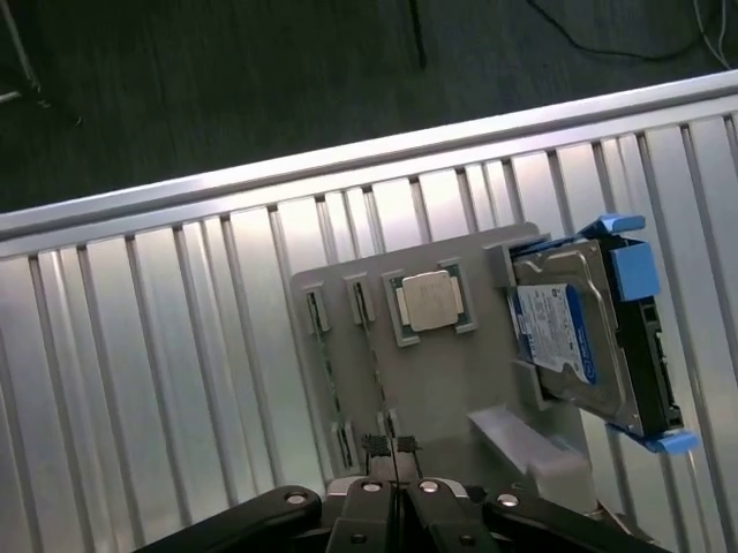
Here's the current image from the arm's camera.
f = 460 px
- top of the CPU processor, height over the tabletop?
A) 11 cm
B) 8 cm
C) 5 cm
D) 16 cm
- D) 16 cm
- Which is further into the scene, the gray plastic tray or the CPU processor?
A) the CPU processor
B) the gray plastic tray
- B) the gray plastic tray
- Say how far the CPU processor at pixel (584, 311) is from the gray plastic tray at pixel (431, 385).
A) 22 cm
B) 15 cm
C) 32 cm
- B) 15 cm
